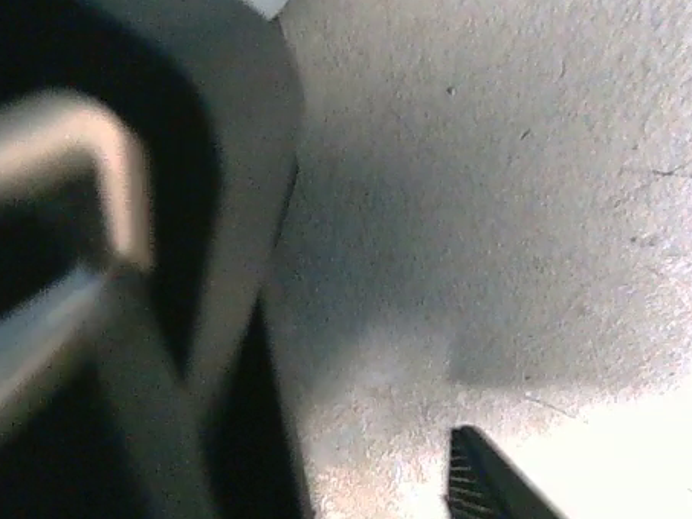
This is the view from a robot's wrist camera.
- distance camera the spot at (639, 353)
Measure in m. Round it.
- 0.09 meters or so.
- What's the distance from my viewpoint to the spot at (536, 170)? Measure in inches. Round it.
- About 3 inches.
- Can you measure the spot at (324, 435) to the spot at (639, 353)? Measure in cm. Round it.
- My estimate is 6 centimeters.
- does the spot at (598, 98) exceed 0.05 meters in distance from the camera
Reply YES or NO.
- YES
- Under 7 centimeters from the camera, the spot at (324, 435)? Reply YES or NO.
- NO
